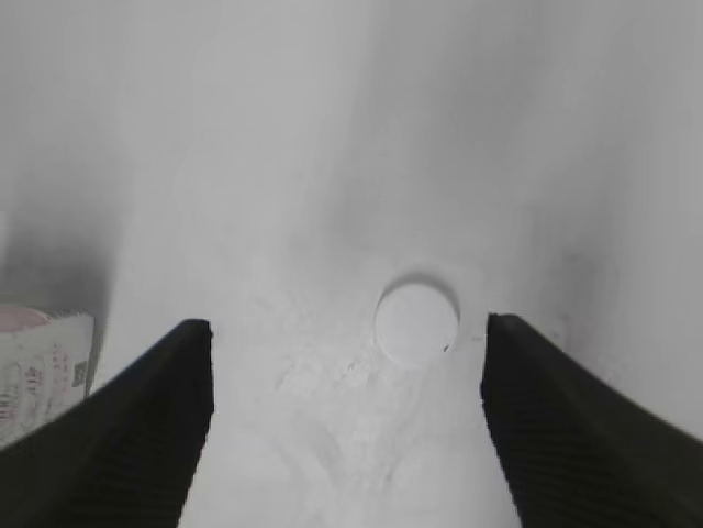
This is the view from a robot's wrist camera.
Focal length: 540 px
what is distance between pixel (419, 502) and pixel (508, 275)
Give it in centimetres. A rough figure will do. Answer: roughly 11 cm
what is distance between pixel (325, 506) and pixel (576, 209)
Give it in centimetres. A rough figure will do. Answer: roughly 18 cm
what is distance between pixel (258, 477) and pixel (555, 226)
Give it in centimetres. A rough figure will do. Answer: roughly 18 cm
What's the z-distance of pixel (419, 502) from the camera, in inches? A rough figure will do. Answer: roughly 10 in
